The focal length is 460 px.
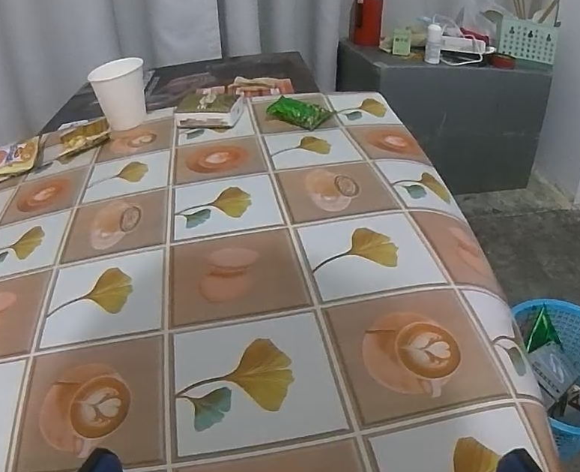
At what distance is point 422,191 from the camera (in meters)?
0.43

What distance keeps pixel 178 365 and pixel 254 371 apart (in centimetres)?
4.9

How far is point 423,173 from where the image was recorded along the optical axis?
0.46m

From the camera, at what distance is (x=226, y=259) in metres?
0.35

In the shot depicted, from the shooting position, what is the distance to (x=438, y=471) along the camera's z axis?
0.695ft

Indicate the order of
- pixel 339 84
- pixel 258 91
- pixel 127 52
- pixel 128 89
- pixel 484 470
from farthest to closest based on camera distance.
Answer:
pixel 339 84 → pixel 127 52 → pixel 258 91 → pixel 128 89 → pixel 484 470

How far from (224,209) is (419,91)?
34.26 inches

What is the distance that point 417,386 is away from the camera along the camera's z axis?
25.6cm

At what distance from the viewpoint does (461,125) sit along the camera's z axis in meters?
1.19

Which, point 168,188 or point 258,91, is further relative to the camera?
point 258,91

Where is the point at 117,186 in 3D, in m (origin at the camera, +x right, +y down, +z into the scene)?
(-0.182, -0.058, 0.467)

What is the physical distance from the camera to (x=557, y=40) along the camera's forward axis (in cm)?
120.1

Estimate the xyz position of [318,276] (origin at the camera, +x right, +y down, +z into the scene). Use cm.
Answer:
(2.0, 2.9, 33.5)

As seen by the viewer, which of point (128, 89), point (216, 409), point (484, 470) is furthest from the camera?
point (128, 89)

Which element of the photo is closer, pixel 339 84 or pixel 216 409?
pixel 216 409

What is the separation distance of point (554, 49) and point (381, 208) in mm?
1157

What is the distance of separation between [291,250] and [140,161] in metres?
0.25

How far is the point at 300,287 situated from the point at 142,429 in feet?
0.48

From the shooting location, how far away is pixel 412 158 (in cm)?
49.2

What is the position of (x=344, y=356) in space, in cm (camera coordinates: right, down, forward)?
(3.4, 7.4, 27.6)

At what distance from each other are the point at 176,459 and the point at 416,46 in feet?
4.03

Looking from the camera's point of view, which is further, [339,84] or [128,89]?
[339,84]

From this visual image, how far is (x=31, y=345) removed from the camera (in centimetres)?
29.1
